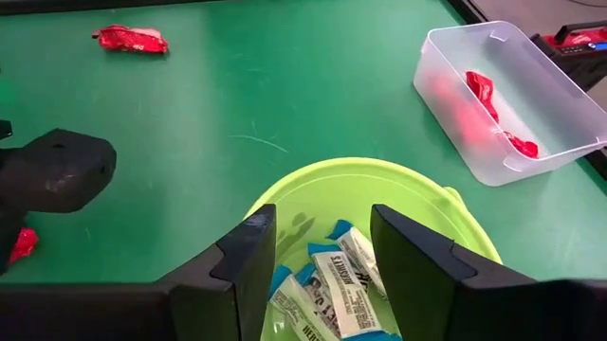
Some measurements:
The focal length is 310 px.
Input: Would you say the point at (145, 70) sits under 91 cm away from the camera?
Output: Yep
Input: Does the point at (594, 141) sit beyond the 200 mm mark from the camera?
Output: Yep
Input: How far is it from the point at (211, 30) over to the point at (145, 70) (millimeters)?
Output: 109
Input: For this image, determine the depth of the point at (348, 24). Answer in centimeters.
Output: 45.7
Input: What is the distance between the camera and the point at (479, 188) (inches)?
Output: 12.8
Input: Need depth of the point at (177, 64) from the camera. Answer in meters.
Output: 0.380
